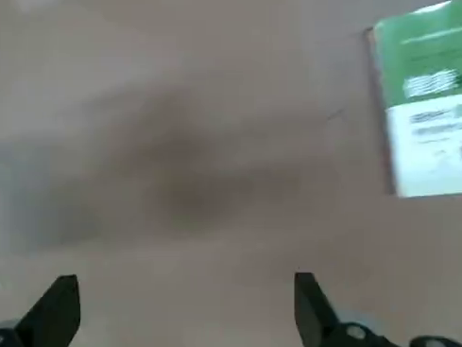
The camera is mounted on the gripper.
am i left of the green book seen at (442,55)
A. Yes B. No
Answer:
A. Yes
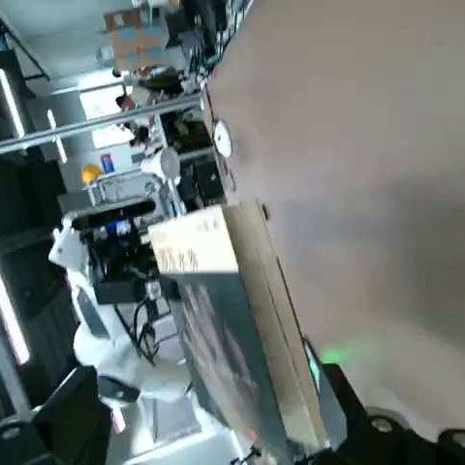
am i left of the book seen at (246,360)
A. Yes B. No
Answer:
A. Yes
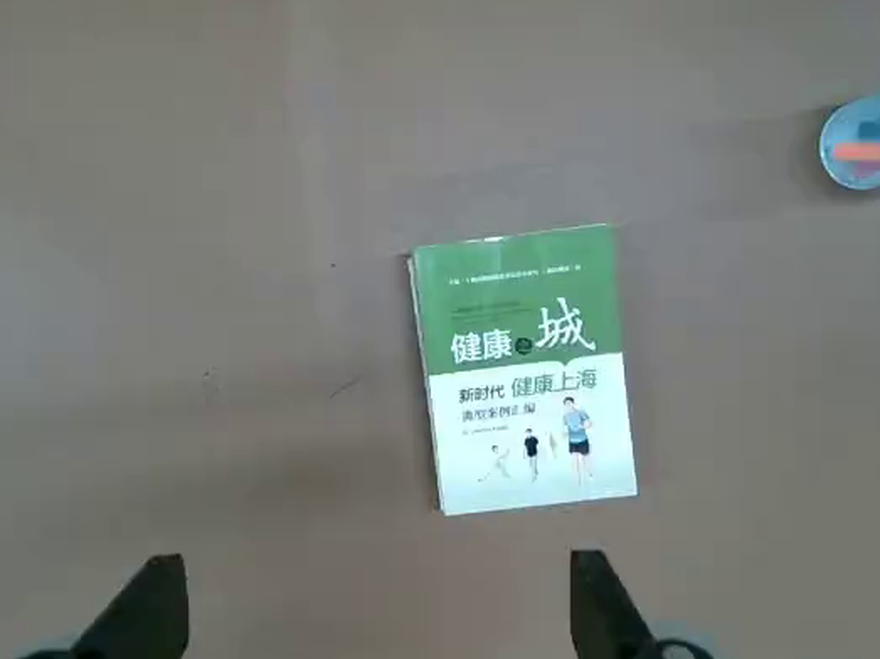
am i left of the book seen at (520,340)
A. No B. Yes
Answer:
B. Yes
